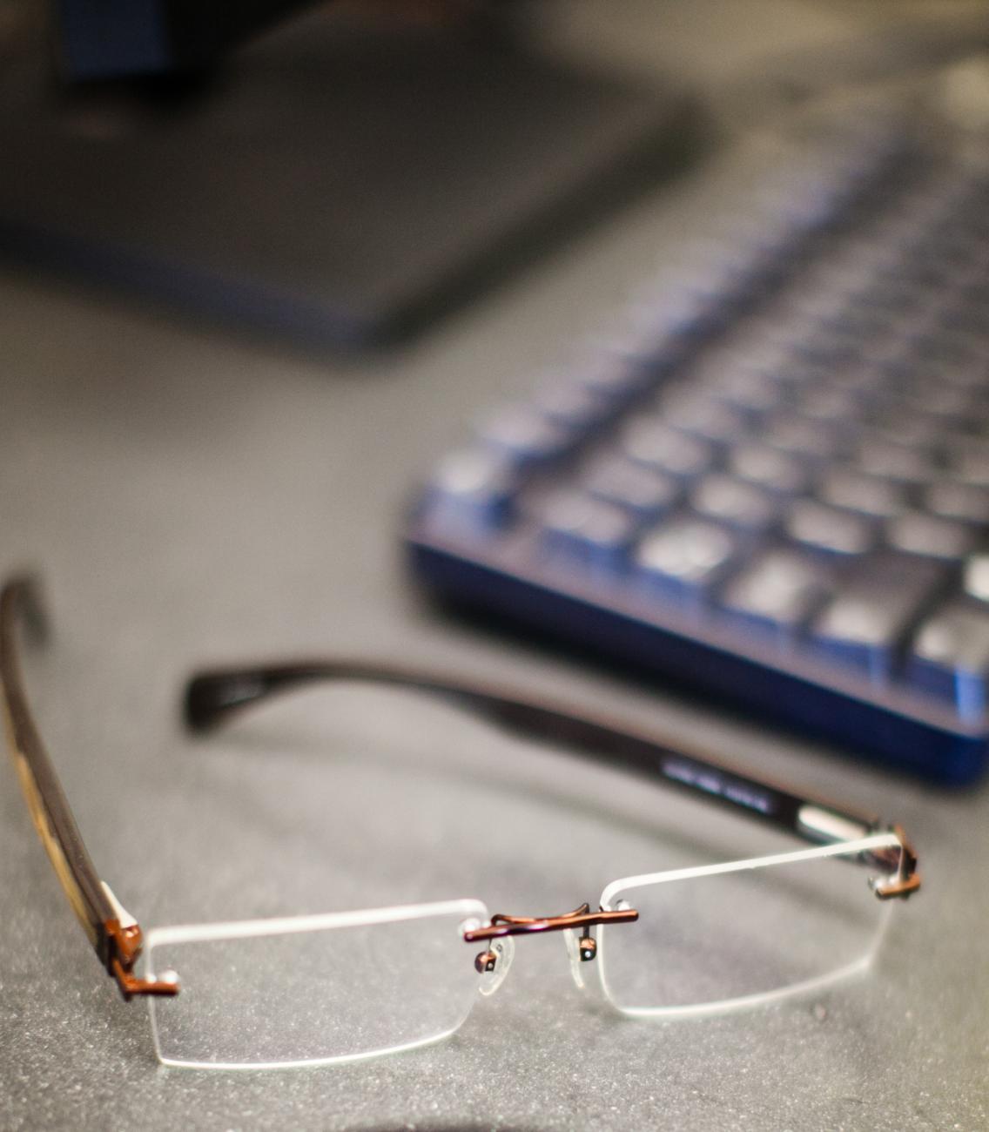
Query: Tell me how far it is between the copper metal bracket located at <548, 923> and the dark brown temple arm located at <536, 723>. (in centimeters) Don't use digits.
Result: five centimetres
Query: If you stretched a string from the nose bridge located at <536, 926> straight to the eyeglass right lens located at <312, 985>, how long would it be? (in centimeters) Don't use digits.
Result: four centimetres
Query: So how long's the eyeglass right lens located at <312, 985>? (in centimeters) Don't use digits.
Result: five centimetres
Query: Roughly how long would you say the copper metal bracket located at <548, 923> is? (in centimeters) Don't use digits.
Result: three centimetres
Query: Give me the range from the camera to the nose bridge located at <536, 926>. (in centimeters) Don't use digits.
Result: twenty-nine centimetres
